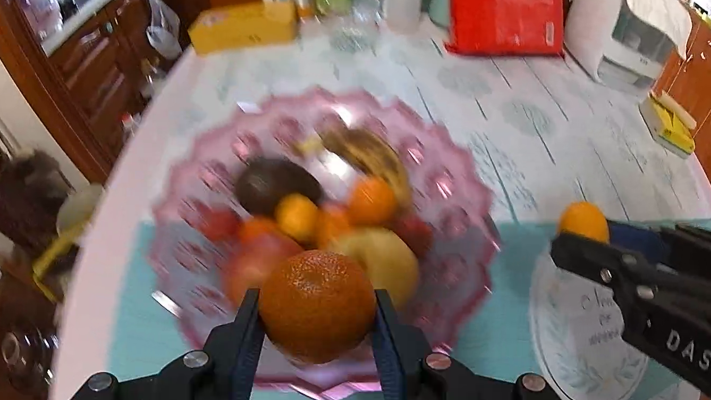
Would a 0.7in slot accommodate the small orange citrus at (x=318, y=301) widthwise?
(a) No
(b) Yes
-> a
Need depth of the dark avocado at (x=267, y=181) from the camera.
(a) 11in
(b) 7in
(c) 16in
(d) 5in
-> a
Need to know the nearer one: the red package at (x=500, y=13) or the small orange citrus at (x=318, y=301).
(a) the red package
(b) the small orange citrus
-> b
